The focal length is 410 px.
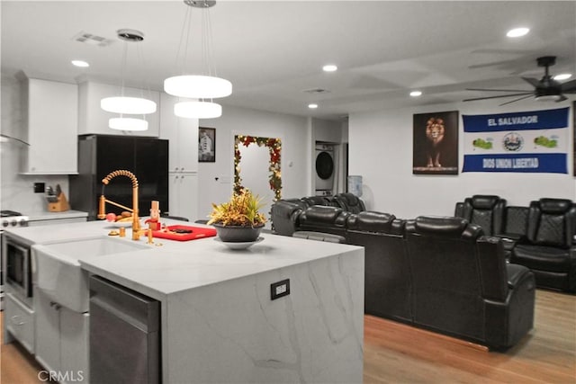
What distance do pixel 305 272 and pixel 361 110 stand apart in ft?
21.7

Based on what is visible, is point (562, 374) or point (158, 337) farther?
point (562, 374)

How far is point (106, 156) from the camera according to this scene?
5246 mm

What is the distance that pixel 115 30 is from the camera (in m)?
3.54

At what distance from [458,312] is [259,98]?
4.75 meters

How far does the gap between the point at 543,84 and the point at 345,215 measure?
2849 millimetres

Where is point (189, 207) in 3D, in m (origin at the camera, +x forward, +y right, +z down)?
(6.42, -1.54, 0.24)

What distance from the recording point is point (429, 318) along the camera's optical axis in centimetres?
350

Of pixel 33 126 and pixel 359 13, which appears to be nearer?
pixel 359 13

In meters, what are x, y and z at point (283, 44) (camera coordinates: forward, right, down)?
(3.92, -0.04, -1.41)

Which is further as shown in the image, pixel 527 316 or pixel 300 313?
pixel 527 316

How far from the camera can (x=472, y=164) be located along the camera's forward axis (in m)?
6.99

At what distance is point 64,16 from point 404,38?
2.88 meters

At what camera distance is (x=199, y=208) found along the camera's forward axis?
7324 mm

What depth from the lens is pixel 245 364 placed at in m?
1.71

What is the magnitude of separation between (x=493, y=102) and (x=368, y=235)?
14.1 ft

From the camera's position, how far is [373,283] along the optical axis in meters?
3.81

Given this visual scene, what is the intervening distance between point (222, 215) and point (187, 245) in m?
0.41

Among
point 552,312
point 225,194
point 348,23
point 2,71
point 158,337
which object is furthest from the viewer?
point 225,194

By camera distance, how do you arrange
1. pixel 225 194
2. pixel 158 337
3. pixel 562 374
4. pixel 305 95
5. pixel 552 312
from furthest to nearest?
pixel 225 194 → pixel 305 95 → pixel 552 312 → pixel 562 374 → pixel 158 337

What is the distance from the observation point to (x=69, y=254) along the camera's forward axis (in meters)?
2.88

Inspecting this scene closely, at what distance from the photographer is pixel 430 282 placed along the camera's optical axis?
11.3 ft

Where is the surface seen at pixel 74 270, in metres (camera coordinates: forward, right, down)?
(2.06, -1.07, 0.39)
